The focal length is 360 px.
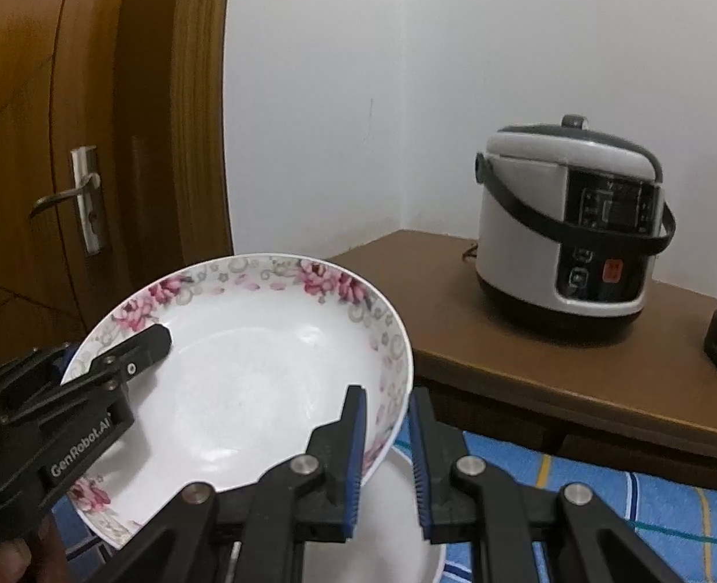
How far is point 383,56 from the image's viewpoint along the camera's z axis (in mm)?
526

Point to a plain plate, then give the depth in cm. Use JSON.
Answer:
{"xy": [370, 566], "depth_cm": 15.8}

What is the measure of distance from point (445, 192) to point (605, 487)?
0.568 m

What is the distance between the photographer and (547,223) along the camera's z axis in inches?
10.23

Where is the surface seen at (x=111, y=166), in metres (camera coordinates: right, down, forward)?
(-0.360, -0.183, 0.395)

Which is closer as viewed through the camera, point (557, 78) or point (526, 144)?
point (526, 144)

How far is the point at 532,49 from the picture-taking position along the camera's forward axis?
44.9 cm

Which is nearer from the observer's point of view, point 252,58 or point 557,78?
point 252,58

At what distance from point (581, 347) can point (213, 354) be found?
313 mm

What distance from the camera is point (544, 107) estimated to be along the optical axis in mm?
480

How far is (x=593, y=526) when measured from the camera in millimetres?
46

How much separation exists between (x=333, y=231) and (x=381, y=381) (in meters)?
0.418

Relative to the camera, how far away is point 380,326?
0.155 meters

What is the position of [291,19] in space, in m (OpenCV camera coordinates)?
(-0.094, -0.352, 0.351)

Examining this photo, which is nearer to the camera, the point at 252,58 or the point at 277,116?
the point at 252,58

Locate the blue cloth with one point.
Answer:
(682, 513)

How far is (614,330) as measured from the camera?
28.0 cm

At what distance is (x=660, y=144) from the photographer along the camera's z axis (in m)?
0.378

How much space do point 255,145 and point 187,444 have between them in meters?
0.338
